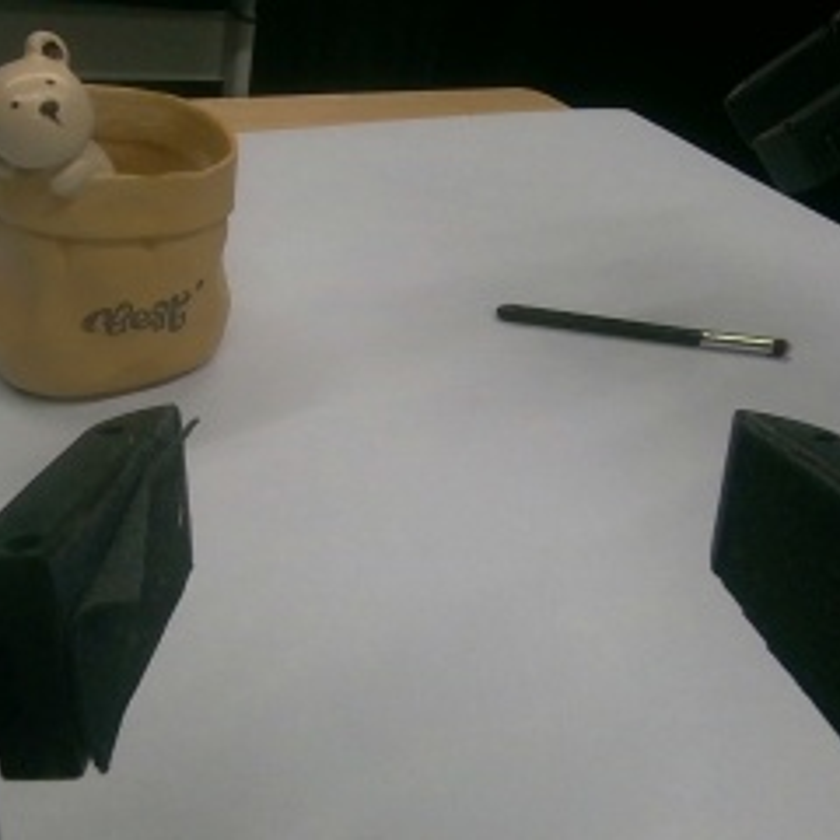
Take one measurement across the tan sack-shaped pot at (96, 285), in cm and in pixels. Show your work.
Real size ≈ 10.1 cm
Edge pixels: (99, 89), (99, 393)
Size in the image = 393 − 89 = 304 px
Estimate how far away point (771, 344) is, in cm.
37.2
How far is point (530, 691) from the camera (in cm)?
20.2
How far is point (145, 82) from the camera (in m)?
1.66
